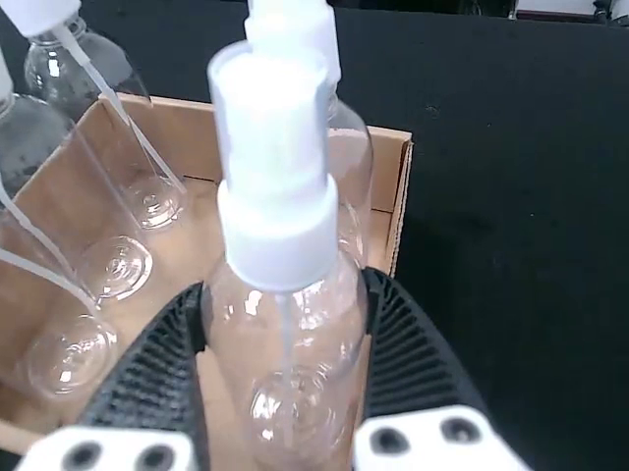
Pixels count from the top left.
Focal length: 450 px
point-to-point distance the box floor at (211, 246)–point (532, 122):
20 cm
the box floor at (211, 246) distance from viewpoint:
22 cm
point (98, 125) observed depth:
17 cm
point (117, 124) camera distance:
18 cm
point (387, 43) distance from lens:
32 cm
